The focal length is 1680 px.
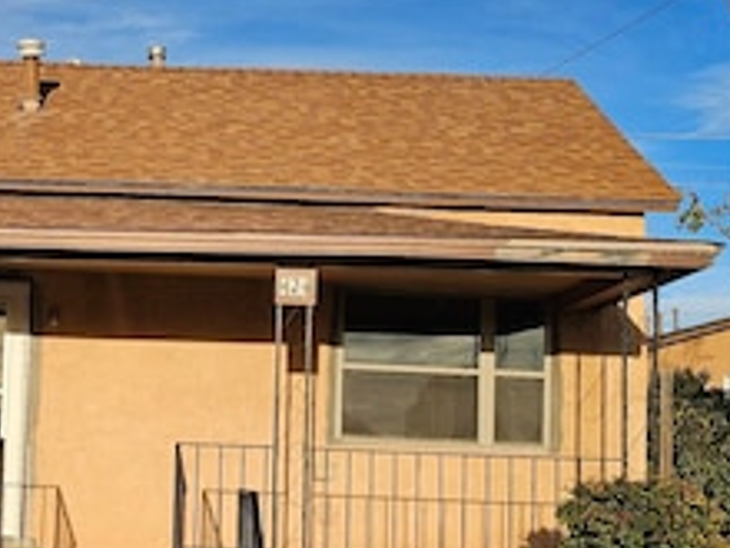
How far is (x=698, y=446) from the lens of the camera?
18.4m

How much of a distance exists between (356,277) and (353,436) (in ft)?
4.18

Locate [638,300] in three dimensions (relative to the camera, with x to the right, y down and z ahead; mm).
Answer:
(2158, 199, 13965)

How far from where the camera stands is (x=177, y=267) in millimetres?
12045

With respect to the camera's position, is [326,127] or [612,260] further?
[326,127]

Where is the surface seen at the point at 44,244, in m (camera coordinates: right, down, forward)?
(-2.07, -0.19, 10.81)

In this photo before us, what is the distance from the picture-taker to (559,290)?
13.0 m

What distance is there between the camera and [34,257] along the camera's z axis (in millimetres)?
11334

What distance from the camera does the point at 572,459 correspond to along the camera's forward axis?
1316cm

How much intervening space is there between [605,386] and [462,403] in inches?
43.1

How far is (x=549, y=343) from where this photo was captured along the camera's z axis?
13.2m

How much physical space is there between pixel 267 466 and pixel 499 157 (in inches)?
130

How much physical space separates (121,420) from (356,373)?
1.84m

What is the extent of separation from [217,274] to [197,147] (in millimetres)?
1839

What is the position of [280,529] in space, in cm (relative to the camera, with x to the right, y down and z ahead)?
(-64, 189, 1268)

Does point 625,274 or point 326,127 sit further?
point 326,127

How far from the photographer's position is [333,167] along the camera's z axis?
13.8m

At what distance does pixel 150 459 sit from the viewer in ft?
41.9

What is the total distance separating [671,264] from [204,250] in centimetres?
302

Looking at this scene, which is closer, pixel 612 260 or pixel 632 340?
pixel 612 260

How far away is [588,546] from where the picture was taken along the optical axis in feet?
37.5
